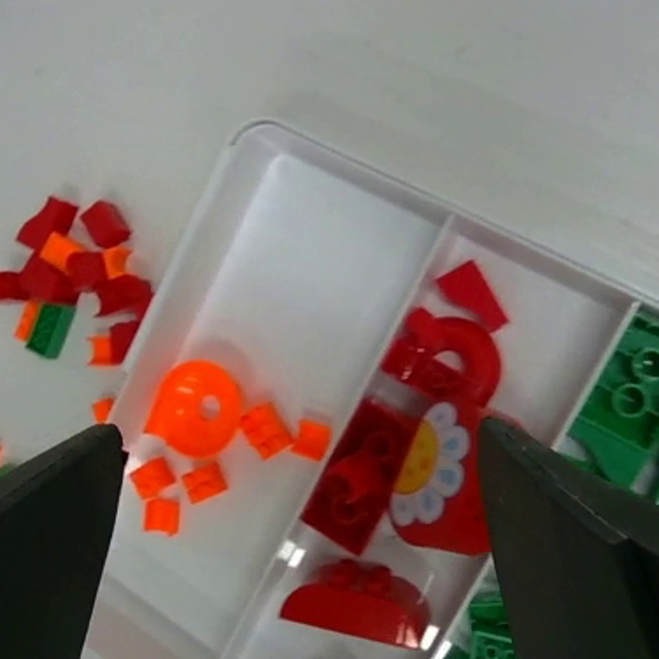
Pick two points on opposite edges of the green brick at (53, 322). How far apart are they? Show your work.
Real span ≈ 2.9 cm
Edge pixels: (41, 354), (60, 305)
Span in the image = √((60 - 41)² + (354 - 305)²) = 53 px
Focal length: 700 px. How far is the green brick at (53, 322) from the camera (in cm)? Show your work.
Distance from the camera = focal length × real span / span in the image = 700 × 2.9 / 53 = 38.3 cm
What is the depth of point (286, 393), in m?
0.342
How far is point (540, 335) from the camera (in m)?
0.304
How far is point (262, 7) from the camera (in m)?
0.353
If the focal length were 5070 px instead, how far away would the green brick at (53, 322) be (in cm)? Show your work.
Distance from the camera = focal length × real span / span in the image = 5070 × 2.9 / 53 = 277.4 cm
